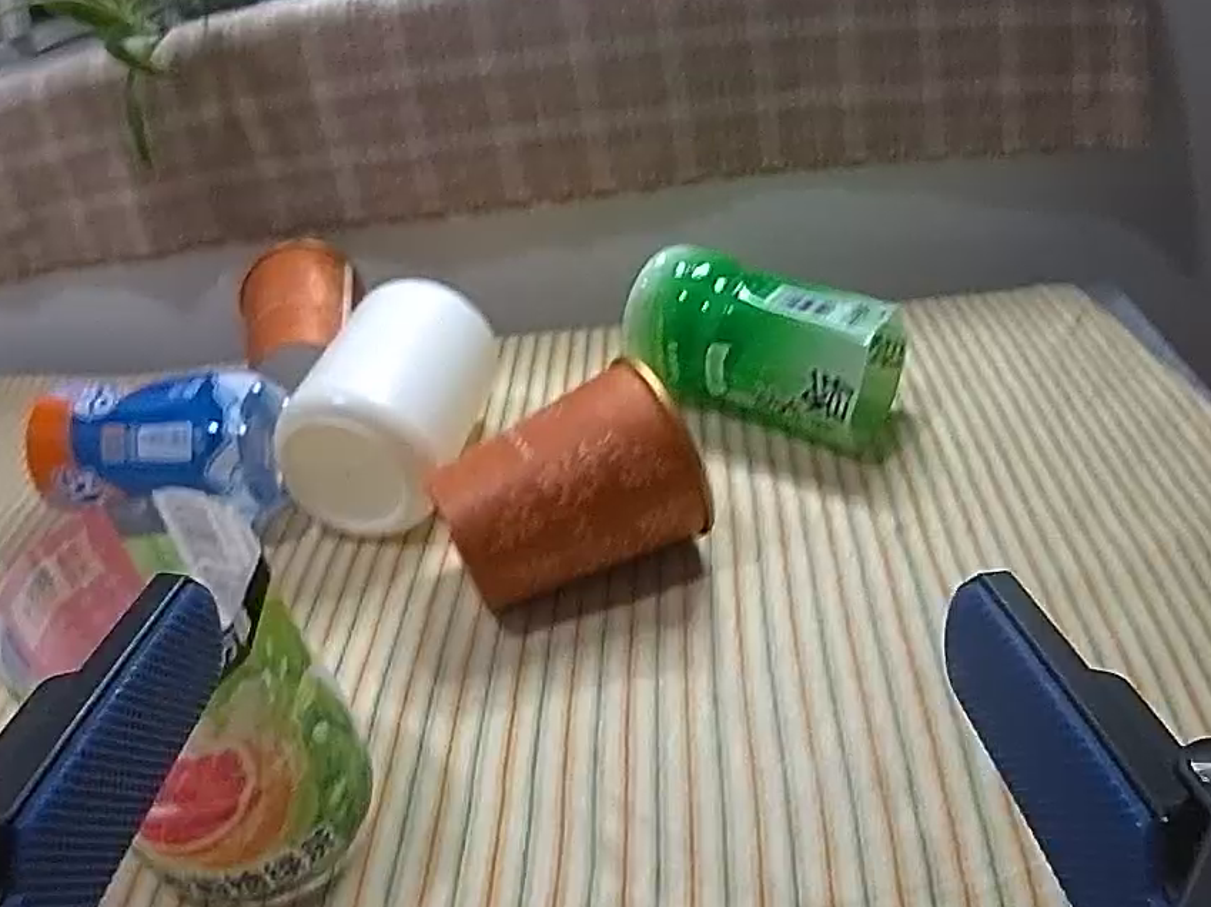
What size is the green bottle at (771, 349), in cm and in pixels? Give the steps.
Physical size ≈ 12.5 cm
Edge pixels: (627, 306), (898, 387)
Size in pixels = √((898 - 627)² + (387 - 306)²) = 283 px
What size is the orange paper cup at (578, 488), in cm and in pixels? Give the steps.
Physical size ≈ 8.6 cm
Edge pixels: (458, 549), (689, 433)
Size in pixels = √((689 - 458)² + (549 - 433)²) = 258 px
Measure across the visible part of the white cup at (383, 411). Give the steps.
Physical size ≈ 11.7 cm
Edge pixels: (324, 524), (449, 289)
Size in pixels = √((449 - 324)² + (524 - 289)²) = 266 px
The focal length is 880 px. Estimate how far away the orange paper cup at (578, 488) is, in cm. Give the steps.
Distance = focal length · physical size / size in pixels = 880 · 8.6 / 258 = 29.3 cm
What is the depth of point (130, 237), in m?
0.51
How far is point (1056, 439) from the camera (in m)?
0.34
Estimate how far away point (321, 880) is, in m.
0.21
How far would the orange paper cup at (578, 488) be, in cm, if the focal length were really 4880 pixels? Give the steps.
Distance = focal length · physical size / size in pixels = 4880 · 8.6 / 258 = 162.7 cm
